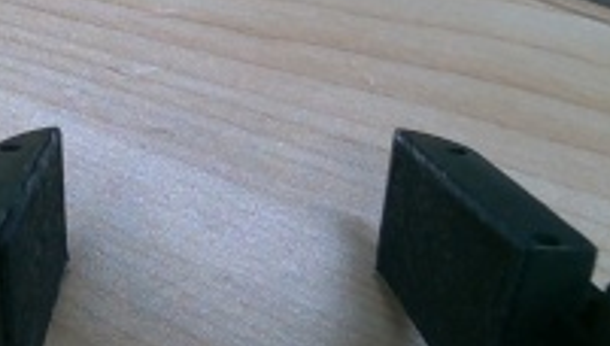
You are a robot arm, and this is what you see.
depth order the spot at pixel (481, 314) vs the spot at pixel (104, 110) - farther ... the spot at pixel (104, 110)
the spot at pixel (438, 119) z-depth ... 13 cm
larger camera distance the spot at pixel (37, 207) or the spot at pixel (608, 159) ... the spot at pixel (608, 159)
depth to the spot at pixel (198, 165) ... 11 cm
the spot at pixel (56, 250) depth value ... 9 cm
